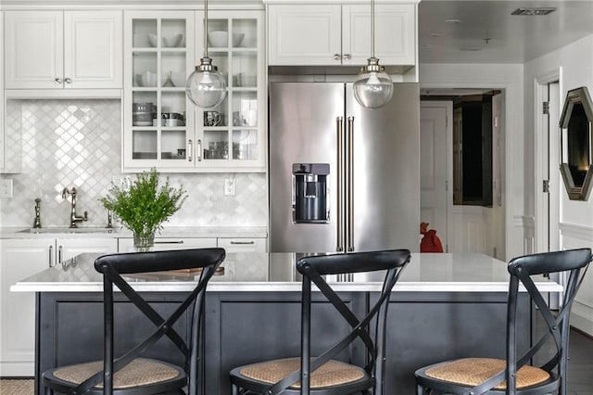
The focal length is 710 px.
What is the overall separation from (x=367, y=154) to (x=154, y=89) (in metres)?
1.53

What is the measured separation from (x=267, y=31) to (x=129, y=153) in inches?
48.9

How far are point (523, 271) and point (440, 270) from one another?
83 centimetres

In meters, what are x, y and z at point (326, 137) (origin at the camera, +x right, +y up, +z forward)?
(0.19, 0.38, 4.59)

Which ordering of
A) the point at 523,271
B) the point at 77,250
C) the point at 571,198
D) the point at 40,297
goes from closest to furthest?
1. the point at 523,271
2. the point at 40,297
3. the point at 77,250
4. the point at 571,198

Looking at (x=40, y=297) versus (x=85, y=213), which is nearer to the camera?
(x=40, y=297)

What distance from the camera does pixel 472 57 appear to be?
22.2ft

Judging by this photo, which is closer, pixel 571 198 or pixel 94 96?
pixel 94 96

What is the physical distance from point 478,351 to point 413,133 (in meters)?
2.06

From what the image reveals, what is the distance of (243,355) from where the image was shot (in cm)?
278

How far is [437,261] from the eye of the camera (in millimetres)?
3178

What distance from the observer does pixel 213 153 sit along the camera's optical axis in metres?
4.88

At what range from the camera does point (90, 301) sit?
275 centimetres

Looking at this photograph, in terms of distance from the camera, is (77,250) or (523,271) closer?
(523,271)

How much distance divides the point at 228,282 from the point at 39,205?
298 cm

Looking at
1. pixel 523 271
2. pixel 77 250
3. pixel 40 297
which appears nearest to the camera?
pixel 523 271

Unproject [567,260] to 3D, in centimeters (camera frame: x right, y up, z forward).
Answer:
(84, -19, 221)

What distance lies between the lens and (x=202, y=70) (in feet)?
9.89

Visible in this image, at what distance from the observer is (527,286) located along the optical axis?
215 centimetres

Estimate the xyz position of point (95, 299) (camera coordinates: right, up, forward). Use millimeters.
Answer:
(-773, -395, 2748)

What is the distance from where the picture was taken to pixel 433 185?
9.12 metres

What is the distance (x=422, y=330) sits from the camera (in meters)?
2.79

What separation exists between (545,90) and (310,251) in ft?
10.9
